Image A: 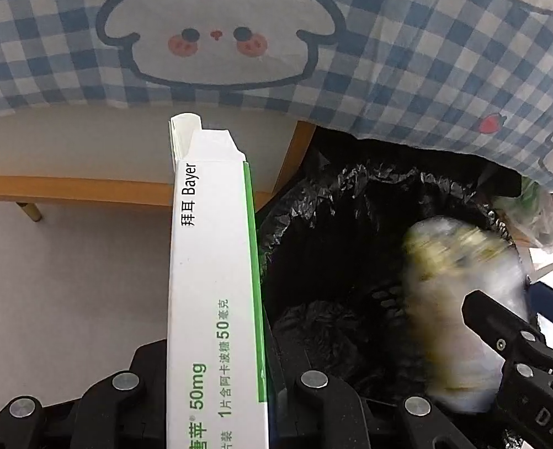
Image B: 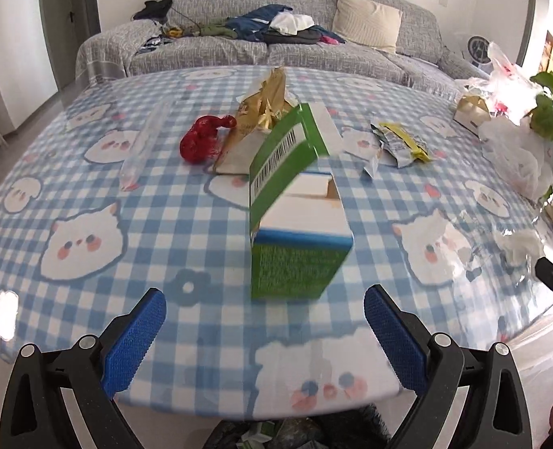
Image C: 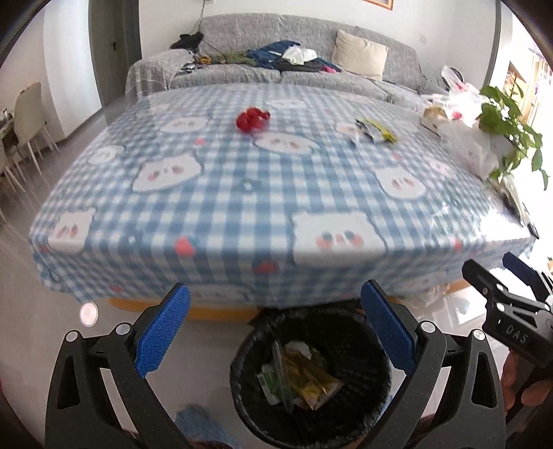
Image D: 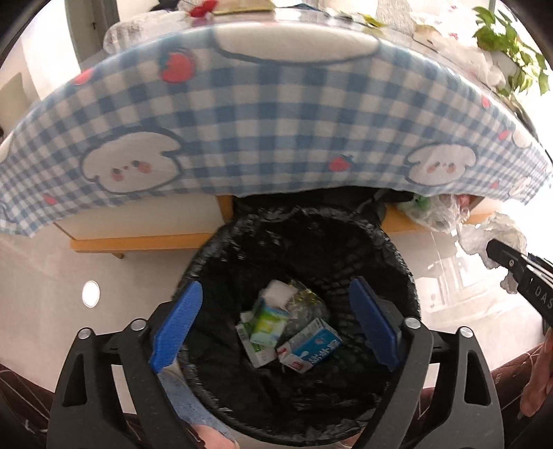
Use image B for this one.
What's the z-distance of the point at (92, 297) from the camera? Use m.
0.148 m from the camera.
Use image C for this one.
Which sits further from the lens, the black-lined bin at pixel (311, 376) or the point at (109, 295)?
The farther one is the black-lined bin at pixel (311, 376).
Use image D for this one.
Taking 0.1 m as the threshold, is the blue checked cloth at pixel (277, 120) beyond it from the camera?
yes
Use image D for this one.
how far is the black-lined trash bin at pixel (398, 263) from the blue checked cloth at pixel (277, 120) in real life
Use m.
~0.206 m
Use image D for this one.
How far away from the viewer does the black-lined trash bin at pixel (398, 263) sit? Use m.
Estimated at 0.223 m.
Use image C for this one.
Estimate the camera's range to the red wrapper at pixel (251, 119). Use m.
About 0.325 m from the camera.
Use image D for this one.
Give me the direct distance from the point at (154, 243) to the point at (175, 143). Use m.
About 0.253 m apart.
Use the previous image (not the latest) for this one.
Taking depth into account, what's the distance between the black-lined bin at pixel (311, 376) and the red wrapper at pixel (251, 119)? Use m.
Looks like 0.523 m.
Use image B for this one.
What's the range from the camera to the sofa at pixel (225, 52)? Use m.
It's roughly 0.823 m from the lens.
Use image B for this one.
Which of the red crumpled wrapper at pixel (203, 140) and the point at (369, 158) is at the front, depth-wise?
The red crumpled wrapper at pixel (203, 140).
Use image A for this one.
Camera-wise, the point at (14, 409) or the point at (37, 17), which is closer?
The point at (14, 409) is nearer.
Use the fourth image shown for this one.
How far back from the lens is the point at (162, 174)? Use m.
Estimated at 0.173 m.
